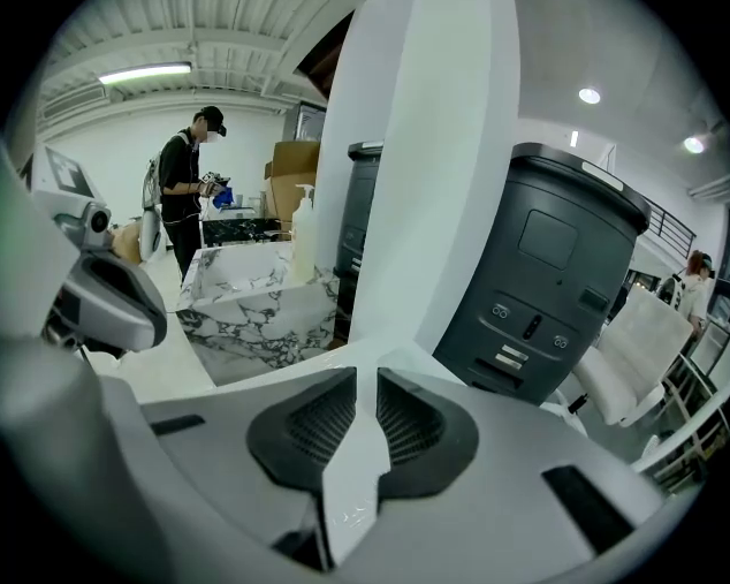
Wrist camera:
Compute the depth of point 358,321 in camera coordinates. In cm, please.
51.5 cm

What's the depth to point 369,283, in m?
0.444 m

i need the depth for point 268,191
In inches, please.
41.7 in

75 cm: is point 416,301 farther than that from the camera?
no

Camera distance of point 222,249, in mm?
607 mm

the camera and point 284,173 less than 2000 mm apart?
yes

